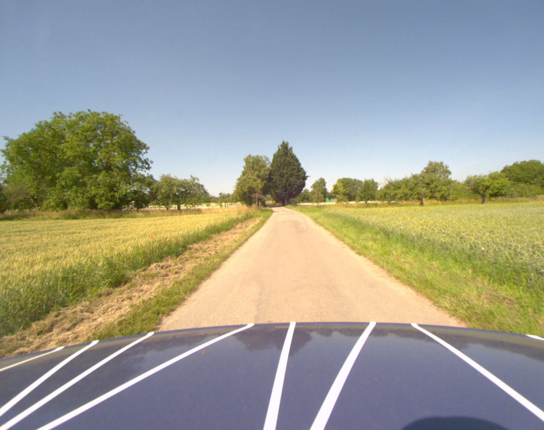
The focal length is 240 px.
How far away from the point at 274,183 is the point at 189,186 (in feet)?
109

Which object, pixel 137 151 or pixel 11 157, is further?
pixel 137 151

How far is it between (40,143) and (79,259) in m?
33.9

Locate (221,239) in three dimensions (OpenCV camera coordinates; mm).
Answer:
(-2168, 1091, 10855)

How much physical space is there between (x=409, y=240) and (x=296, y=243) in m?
4.16

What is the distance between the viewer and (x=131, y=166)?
38.9 m

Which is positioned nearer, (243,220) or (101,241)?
(101,241)

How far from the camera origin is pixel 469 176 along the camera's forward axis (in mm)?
32112

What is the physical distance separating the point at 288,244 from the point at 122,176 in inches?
1288

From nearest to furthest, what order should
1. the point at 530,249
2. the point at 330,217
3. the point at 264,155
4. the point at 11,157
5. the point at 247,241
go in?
the point at 530,249, the point at 247,241, the point at 330,217, the point at 11,157, the point at 264,155

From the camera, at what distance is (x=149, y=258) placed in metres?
6.62

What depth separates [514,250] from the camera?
446 centimetres

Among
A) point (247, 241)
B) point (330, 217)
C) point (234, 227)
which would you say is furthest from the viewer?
point (330, 217)

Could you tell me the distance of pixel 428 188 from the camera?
30.9 metres

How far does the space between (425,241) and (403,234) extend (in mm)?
1451

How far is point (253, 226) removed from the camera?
48.7 ft

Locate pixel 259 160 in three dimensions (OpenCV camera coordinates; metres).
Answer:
(-3.18, -15.15, 65.96)

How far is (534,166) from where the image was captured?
67858mm

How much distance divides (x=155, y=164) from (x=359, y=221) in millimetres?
36223

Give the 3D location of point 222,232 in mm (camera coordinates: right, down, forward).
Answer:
(-2497, 876, 12486)

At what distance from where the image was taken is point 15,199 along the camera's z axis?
117 feet

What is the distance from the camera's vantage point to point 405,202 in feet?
145

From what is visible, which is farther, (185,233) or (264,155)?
(264,155)
